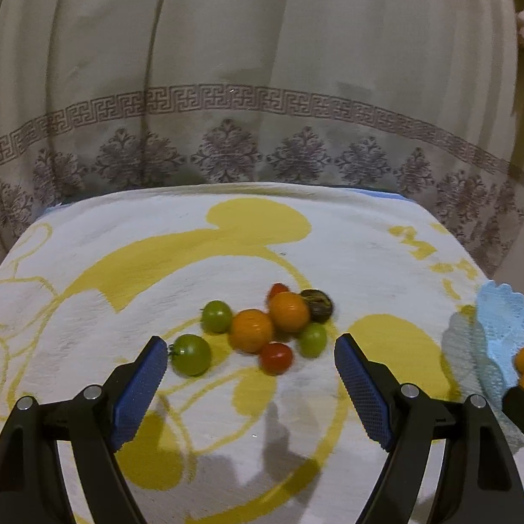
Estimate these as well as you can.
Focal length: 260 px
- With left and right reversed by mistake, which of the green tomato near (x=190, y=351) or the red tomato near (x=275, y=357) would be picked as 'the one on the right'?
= the green tomato
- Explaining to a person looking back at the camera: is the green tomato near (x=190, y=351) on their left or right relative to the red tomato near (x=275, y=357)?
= right
